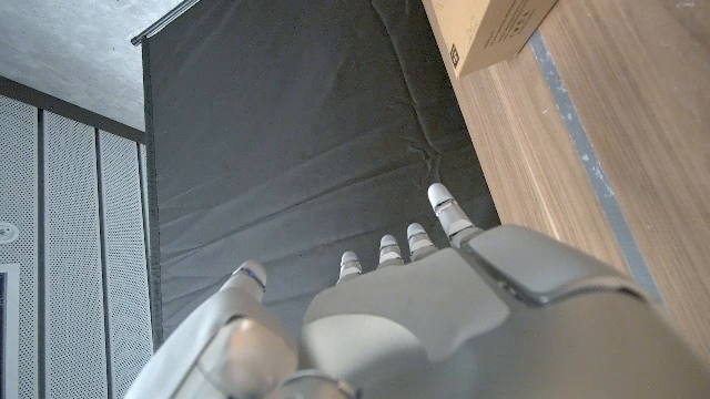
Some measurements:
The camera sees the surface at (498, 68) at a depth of 0.318 m.
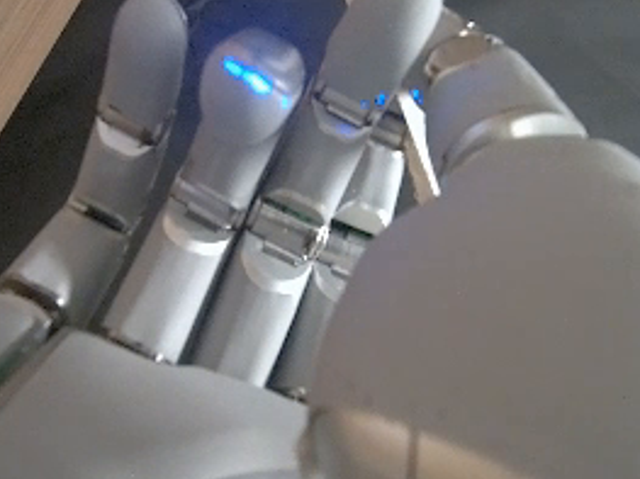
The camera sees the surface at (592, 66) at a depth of 0.638 m.
